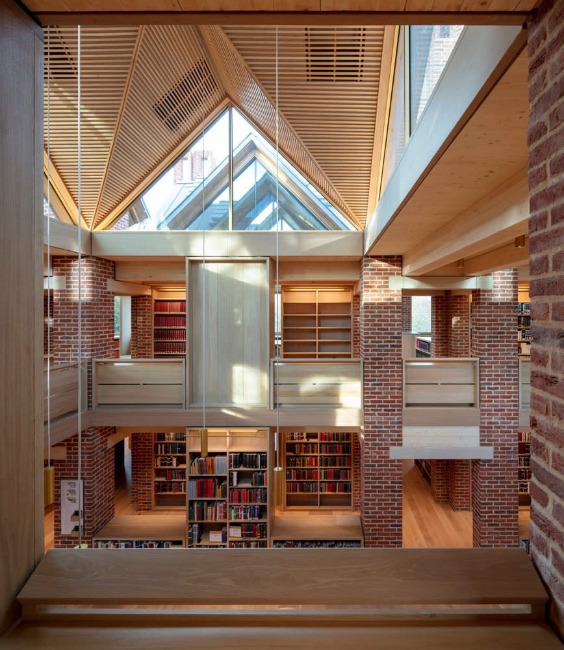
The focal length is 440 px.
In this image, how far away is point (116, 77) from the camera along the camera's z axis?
16.4ft

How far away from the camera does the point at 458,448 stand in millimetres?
6500

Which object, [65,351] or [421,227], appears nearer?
[421,227]

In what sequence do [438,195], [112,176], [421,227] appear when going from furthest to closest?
1. [112,176]
2. [421,227]
3. [438,195]

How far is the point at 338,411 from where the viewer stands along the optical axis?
6578 millimetres

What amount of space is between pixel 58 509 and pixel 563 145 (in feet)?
25.2

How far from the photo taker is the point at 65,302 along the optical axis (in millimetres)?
6703

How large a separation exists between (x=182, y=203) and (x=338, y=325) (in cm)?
433

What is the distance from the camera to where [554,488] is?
4.32ft

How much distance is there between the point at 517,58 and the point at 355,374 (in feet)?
17.5

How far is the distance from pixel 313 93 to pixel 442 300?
17.6 ft

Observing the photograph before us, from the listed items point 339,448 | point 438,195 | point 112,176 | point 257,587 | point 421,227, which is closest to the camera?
point 257,587

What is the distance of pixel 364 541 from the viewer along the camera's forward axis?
653 centimetres

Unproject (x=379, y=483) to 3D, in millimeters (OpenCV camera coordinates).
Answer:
(1428, 2311, 6441)

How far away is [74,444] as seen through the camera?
672 cm

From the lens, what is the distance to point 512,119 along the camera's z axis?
6.72ft

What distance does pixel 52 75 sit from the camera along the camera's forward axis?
4.75 m

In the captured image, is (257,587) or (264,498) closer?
(257,587)

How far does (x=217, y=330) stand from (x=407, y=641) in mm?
5610

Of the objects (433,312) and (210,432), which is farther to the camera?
(433,312)

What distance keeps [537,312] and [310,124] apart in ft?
15.0

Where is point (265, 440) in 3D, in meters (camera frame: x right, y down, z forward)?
(-0.25, 1.77, 6.75)

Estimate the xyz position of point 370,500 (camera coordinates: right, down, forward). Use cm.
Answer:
(130, 257, 646)
